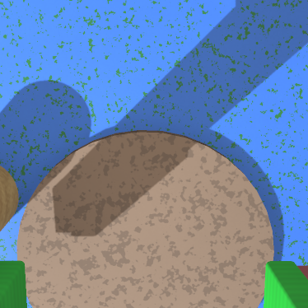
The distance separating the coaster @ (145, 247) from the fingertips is 0.02 m.
